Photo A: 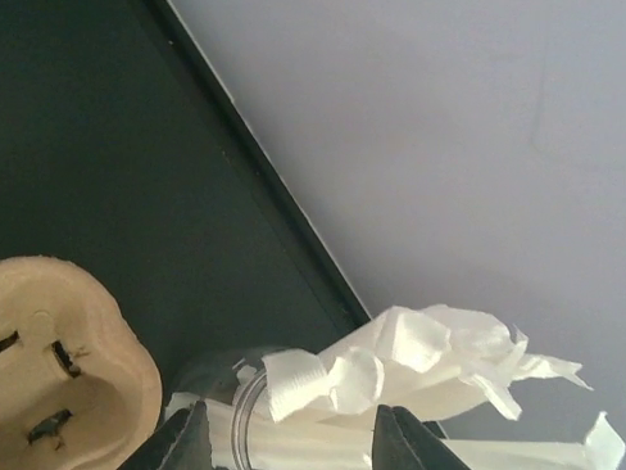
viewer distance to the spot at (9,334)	9in
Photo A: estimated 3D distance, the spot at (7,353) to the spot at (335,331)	8in
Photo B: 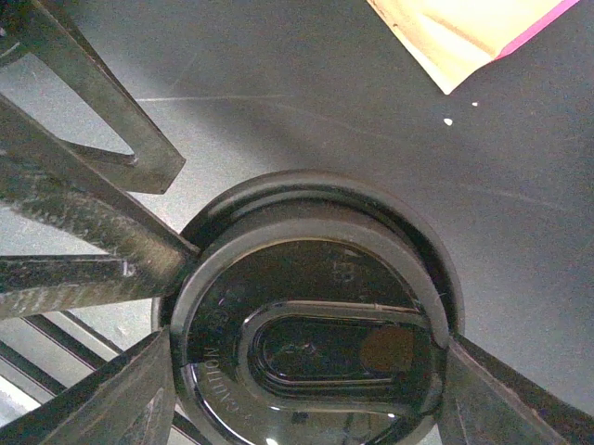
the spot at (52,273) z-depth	3in
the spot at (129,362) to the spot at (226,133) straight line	6in
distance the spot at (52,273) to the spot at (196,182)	6in
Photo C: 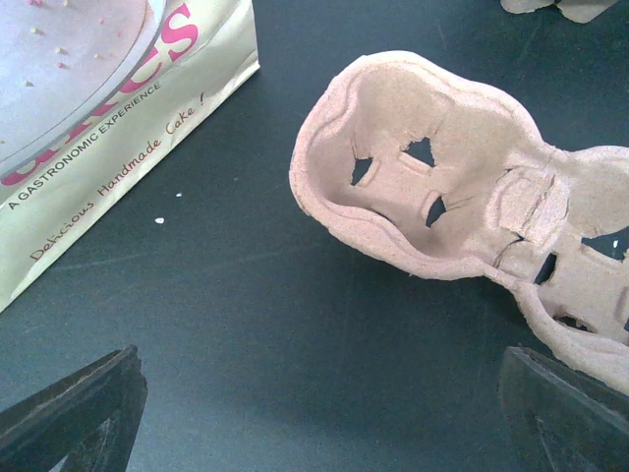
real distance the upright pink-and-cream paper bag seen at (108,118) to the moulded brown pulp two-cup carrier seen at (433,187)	6in
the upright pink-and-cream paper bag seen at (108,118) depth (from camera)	6in
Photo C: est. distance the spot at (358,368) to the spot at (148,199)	6in
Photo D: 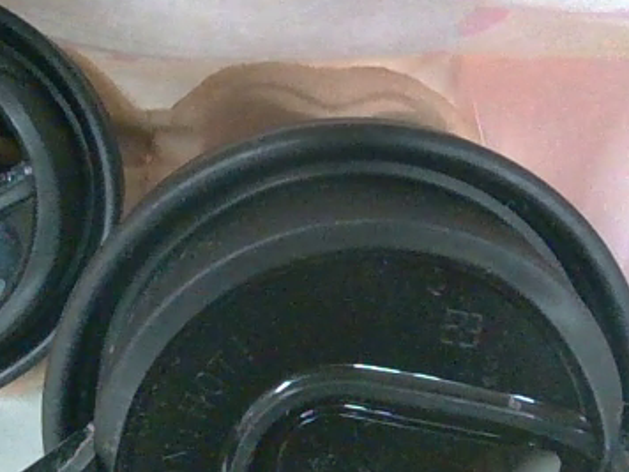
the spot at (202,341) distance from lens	3in
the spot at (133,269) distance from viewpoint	4in
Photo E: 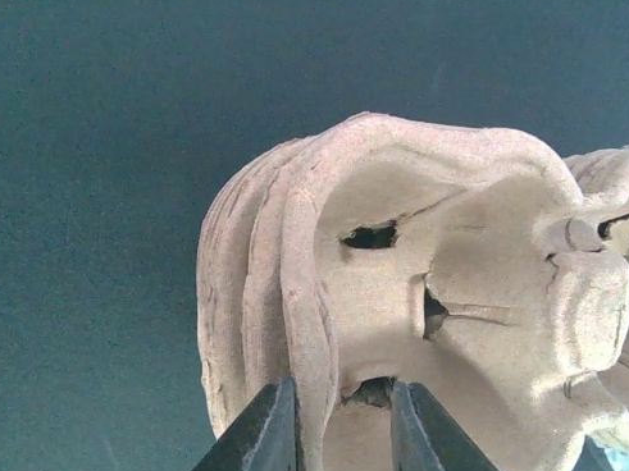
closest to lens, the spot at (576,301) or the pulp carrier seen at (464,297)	the spot at (576,301)
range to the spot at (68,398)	6in
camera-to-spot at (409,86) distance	9in
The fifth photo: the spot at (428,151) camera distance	4in
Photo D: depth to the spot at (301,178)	4in
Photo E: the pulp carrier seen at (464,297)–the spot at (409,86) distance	4in
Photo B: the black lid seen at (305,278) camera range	3in
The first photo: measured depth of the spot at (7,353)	9in
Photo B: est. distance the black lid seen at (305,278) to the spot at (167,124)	6in
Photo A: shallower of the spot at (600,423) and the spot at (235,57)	the spot at (600,423)
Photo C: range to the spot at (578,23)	10in
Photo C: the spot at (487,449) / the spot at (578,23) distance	11in
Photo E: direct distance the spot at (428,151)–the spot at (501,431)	3in
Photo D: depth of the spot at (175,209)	4in
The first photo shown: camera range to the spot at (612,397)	12in
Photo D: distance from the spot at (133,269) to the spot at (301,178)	1in
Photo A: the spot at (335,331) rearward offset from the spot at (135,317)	3in
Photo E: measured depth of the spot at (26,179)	6in
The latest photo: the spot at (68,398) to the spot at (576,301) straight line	6in
